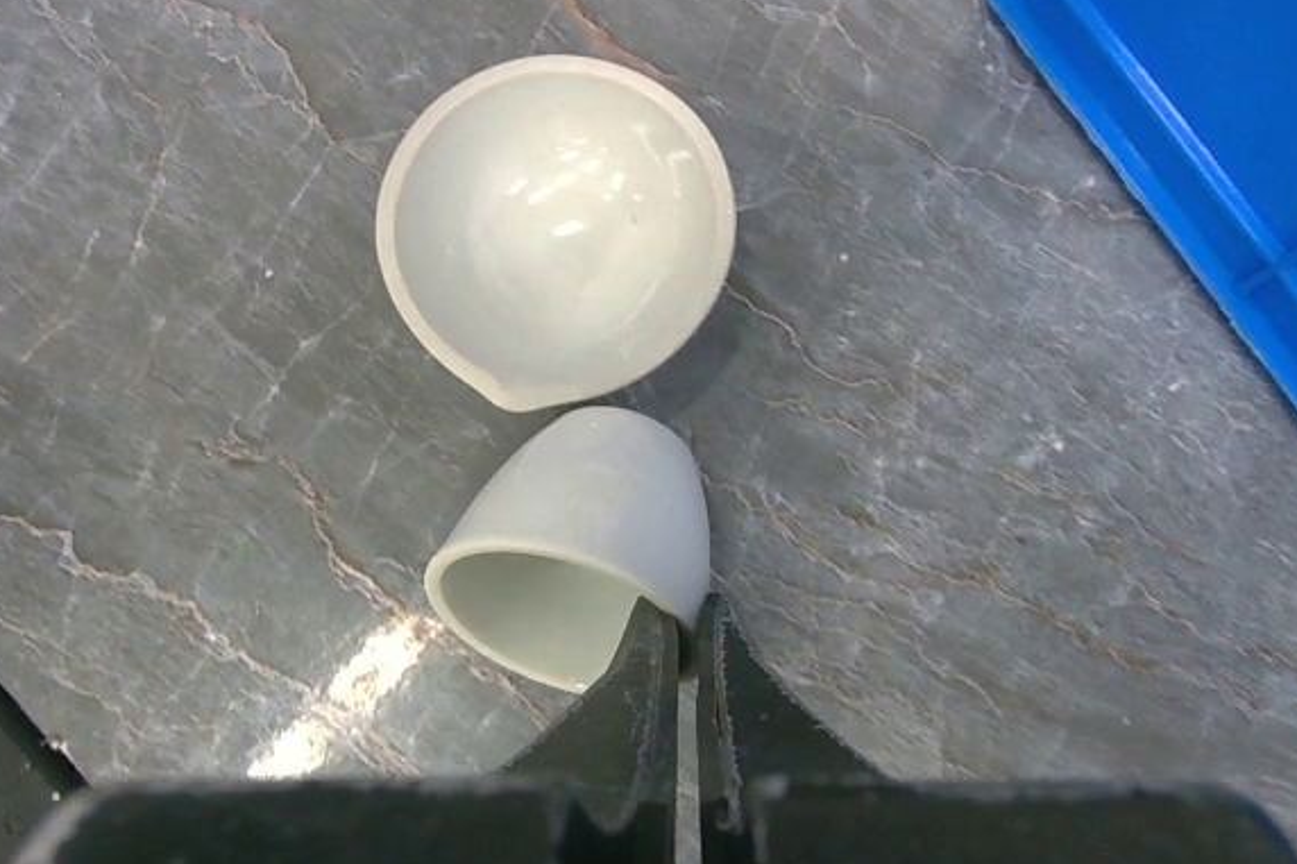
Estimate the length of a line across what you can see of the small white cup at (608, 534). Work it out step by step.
Actual size ≈ 5.0 cm
Opposite edges: (488, 655), (690, 453)
Size in pixels = √((690 − 488)² + (655 − 453)²) = 286 px
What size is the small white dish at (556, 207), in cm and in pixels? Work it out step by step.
Actual size ≈ 6.5 cm
Opposite edges: (430, 351), (680, 101)
Size in pixels = √((680 − 430)² + (351 − 101)²) = 354 px
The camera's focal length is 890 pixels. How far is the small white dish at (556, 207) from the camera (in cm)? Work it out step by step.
Depth = focal length × actual size / size in pixels = 890 × 6.5 / 354 = 16.3 cm
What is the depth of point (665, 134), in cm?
16.5
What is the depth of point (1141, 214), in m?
0.185
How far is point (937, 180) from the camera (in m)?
0.187
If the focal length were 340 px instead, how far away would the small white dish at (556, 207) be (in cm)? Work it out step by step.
Depth = focal length × actual size / size in pixels = 340 × 6.5 / 354 = 6.2 cm
